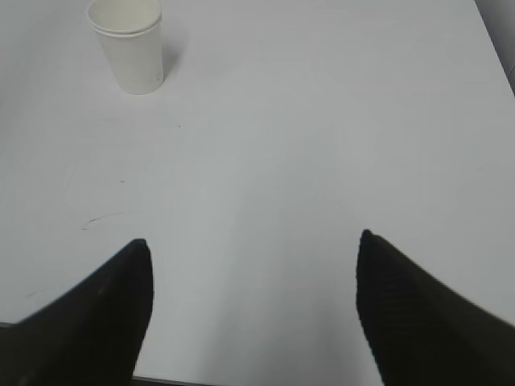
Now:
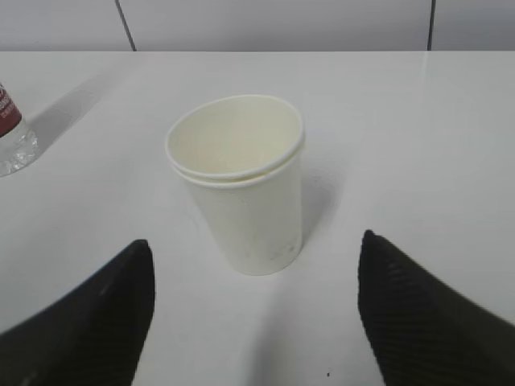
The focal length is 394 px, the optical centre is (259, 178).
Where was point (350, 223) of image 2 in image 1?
[186, 69]
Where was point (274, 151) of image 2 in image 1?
[141, 25]
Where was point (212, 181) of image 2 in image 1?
[113, 34]
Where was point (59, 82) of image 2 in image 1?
out of view
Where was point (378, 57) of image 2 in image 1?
out of view
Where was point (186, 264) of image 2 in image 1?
[93, 92]
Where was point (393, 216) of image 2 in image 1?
[208, 65]
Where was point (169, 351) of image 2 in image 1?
[95, 128]
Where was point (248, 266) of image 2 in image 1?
[132, 88]
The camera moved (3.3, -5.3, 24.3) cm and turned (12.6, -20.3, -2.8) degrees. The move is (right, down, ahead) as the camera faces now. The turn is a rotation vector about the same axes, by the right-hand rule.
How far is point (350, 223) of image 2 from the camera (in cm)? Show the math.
Same point in image 1: (186, 69)
Lens distortion: small
Corrected for the turn = (186, 69) rotated by (-12.6, 20.3, 2.8) degrees = (331, 159)
Parallax in y = 159 - 223 = -64 px
Pixels from centre = 159 - 178 = -19 px
Depth = (focal length · move down - pixels from centre · move ahead) / parallax = (394 · (-5.3) - (-19) · 24.3) / (-64) = (-2088.2 - (-461.7)) / (-64) = -1626.5 / (-64) = 25.4 cm
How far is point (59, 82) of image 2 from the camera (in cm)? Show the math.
Same point in image 1: out of view, so can't triangulate
Depth by eye ≈ 53.0 cm
